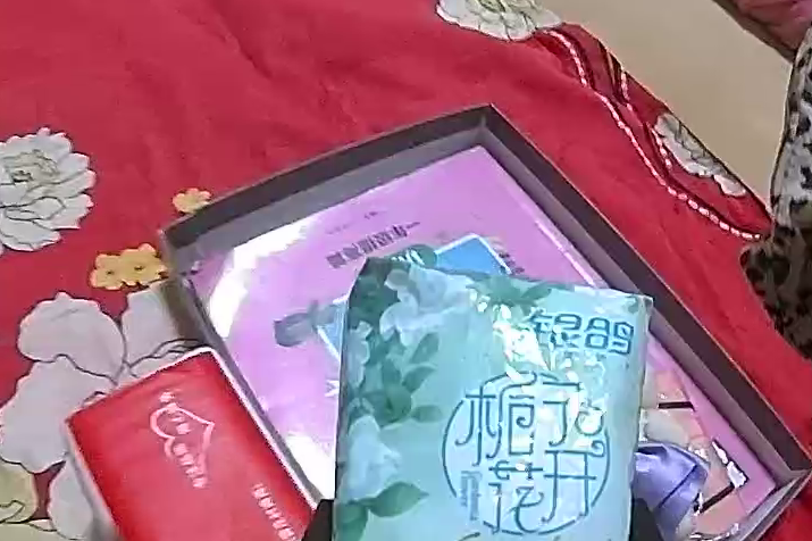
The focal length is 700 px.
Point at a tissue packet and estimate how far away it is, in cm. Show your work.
Location: (490, 397)
Edge pixels: (336, 490), (630, 499)
Size in the image = sqrt((630 - 336)^2 + (499 - 490)^2) = 294 px
Physical size: about 4.3 cm
Distance = focal length * physical size / size in the image = 700 * 4.3 / 294 = 10.2 cm
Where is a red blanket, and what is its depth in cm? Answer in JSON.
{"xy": [287, 13], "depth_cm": 46.9}
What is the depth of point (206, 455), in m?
0.232
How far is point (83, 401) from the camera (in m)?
0.305
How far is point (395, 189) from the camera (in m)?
0.412
